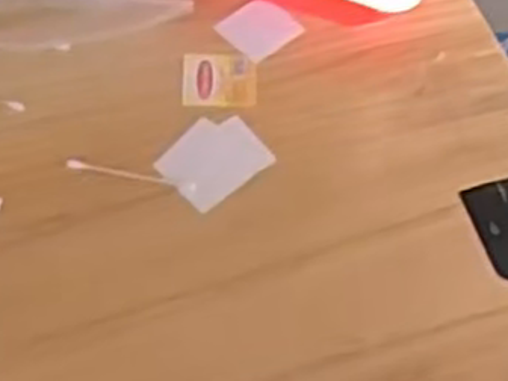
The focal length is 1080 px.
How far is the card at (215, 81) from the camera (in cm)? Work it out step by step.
Endpoints: (181, 81), (256, 81)
Real size ≈ 4.4 cm
Size in pixels = 256 - 181 = 75 px
Distance from the camera = focal length * real size / size in pixels = 1080 * 4.4 / 75 = 63.4 cm
